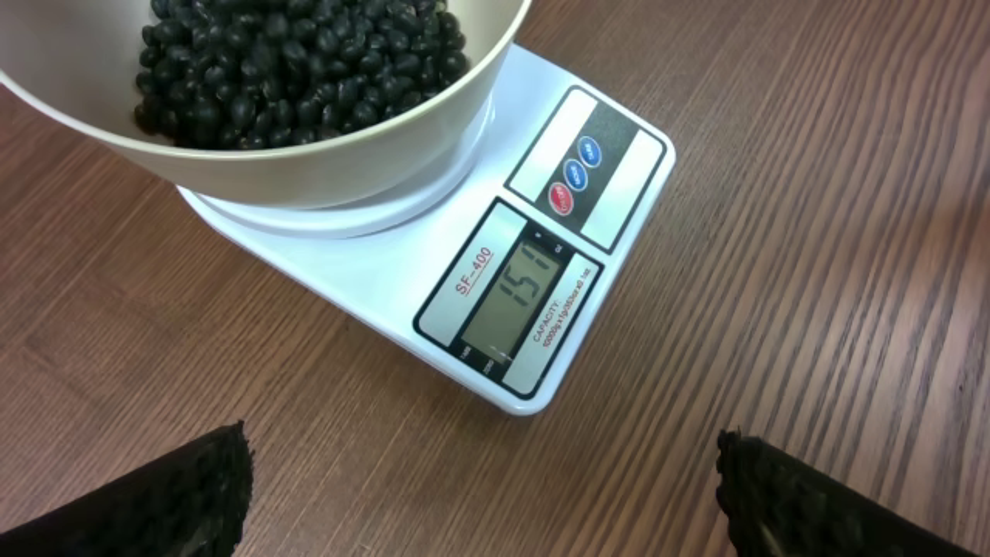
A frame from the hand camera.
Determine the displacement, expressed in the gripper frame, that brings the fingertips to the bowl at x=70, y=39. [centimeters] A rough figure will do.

14 cm to the left, 7 cm up and 11 cm forward

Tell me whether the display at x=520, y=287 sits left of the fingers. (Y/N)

N

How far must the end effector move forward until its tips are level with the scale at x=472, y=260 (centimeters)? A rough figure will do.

Roughly 12 cm

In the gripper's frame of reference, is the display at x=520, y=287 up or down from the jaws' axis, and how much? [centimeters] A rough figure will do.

2 cm down

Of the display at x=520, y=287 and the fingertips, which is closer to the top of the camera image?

The display at x=520, y=287

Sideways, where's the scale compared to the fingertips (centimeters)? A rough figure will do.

1 cm to the left

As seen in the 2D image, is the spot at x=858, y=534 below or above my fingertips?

Below

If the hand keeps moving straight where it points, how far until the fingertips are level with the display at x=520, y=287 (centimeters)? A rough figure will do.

Roughly 12 cm

